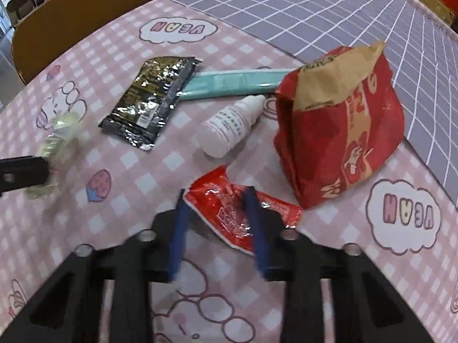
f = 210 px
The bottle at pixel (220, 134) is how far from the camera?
12.6 cm

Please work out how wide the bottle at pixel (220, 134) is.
2.2 cm

